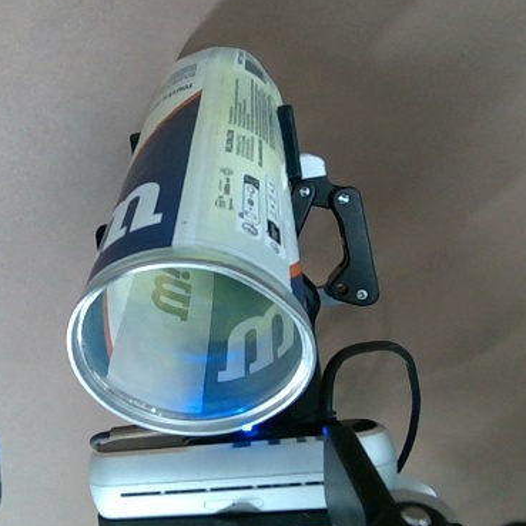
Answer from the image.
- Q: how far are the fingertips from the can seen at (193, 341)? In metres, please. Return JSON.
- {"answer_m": 0.048}
